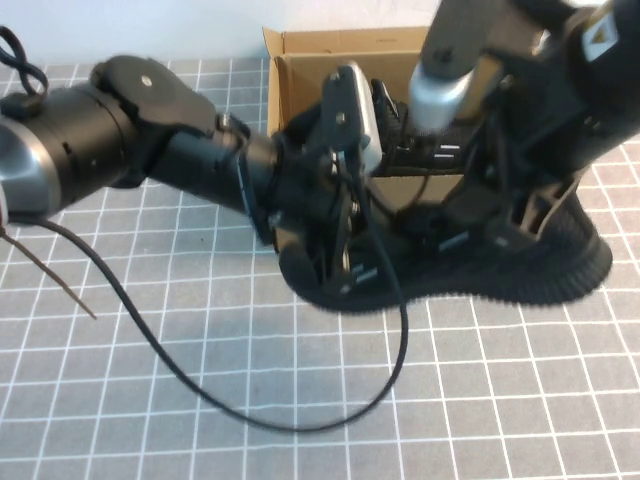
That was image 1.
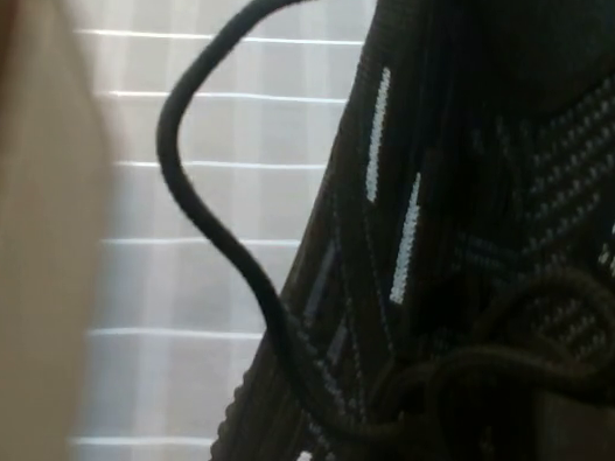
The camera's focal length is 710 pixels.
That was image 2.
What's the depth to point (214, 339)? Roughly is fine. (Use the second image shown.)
316 mm

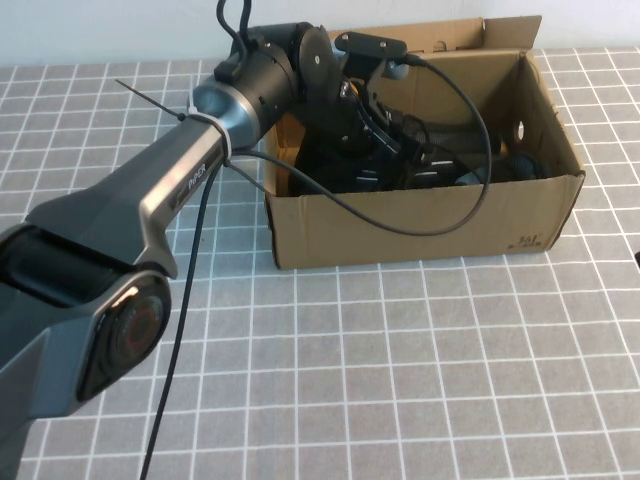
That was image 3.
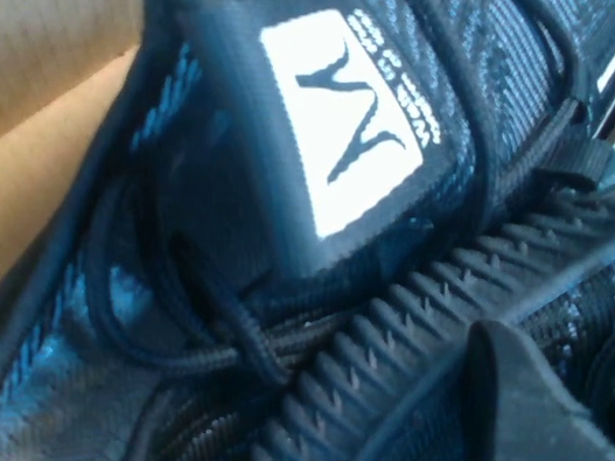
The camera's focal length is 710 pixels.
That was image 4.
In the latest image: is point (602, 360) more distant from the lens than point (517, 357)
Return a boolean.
True

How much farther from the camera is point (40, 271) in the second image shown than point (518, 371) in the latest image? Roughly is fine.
150 mm

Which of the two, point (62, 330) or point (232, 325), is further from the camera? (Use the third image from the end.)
Point (232, 325)

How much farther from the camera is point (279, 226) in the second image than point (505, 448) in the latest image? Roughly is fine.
273 mm

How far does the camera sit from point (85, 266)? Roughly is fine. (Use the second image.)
298 mm

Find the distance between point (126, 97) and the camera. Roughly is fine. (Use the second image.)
392 mm

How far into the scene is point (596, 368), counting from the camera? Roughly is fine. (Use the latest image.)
118 mm

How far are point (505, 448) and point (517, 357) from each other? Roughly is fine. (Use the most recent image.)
18 mm

